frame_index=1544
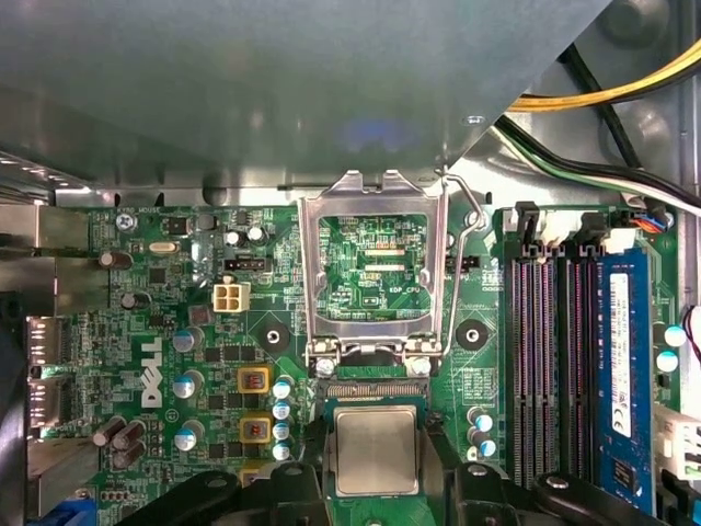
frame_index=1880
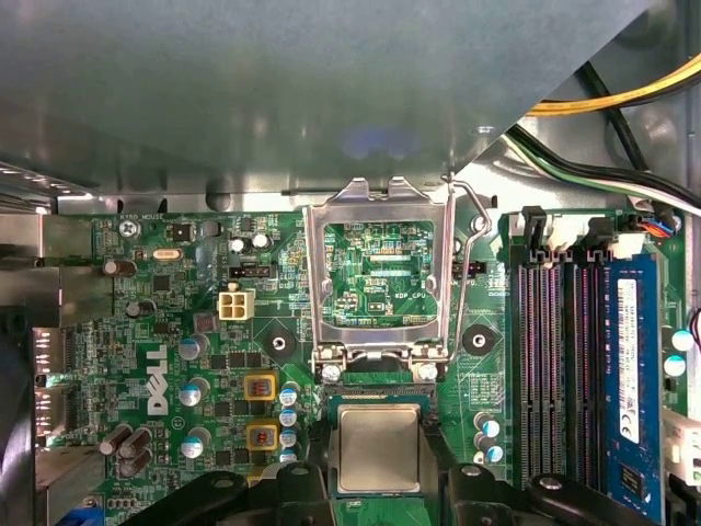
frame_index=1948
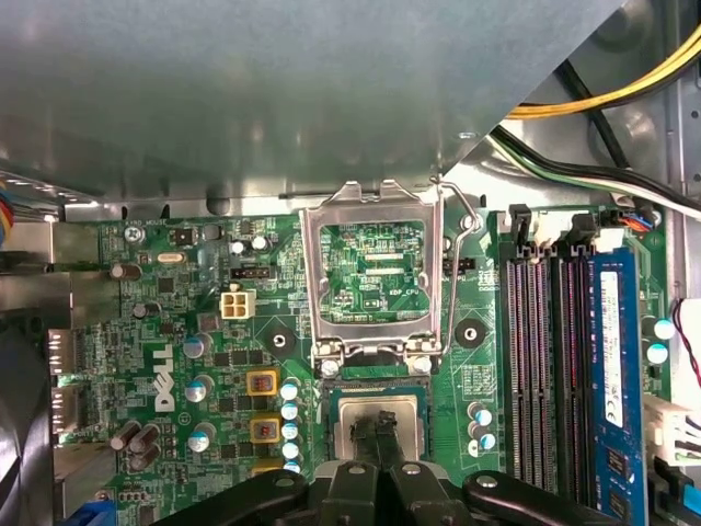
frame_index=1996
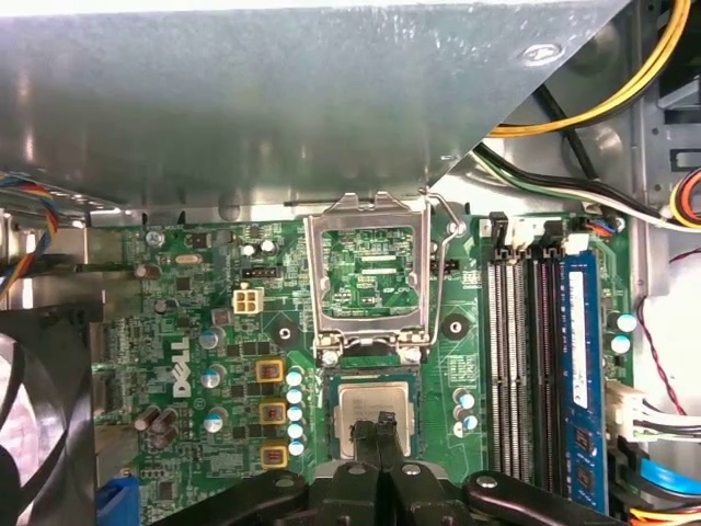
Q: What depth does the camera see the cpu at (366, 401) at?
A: 185 millimetres
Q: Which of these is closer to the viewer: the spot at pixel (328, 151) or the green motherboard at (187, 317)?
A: The spot at pixel (328, 151)
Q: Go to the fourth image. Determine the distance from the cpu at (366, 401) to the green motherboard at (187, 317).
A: 86 millimetres
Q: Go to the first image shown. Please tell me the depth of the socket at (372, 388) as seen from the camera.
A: 160 millimetres
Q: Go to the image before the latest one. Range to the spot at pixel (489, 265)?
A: 172 millimetres
